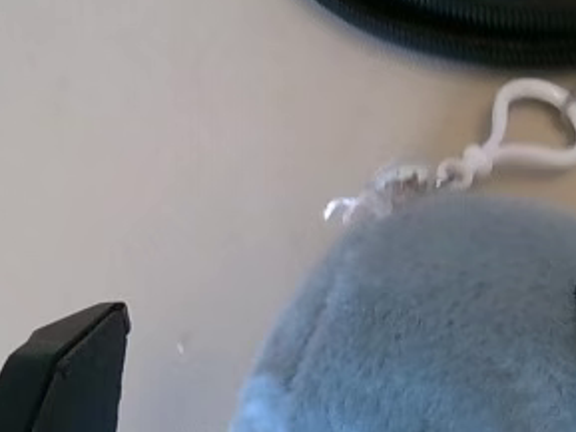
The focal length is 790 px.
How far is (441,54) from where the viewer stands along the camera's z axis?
8.46 inches

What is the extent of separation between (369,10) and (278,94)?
33mm

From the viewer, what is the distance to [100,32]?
24.7 cm

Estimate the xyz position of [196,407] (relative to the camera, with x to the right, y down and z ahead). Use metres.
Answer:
(-0.023, 0.047, 0.191)

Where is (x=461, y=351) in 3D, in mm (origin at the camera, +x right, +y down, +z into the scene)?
(26, 20, 116)

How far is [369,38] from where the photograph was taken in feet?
0.741

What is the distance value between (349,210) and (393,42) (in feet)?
0.177

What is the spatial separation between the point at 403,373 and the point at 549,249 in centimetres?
3.3

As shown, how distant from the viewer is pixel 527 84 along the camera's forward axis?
206mm

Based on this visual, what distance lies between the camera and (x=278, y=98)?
22.4 centimetres

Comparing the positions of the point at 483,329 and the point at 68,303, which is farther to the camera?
the point at 68,303

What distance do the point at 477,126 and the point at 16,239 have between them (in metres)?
0.129

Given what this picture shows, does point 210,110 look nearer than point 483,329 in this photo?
No

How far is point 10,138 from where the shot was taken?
237 millimetres

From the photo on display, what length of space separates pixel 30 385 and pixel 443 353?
0.192 feet

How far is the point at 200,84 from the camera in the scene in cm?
23.1

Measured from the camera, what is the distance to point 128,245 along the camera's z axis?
0.214m

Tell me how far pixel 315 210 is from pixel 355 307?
83 mm

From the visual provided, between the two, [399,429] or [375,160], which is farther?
[375,160]

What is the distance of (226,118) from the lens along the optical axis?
224mm

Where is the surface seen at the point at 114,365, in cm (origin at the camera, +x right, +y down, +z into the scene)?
(-2.6, 2.3, 11.9)
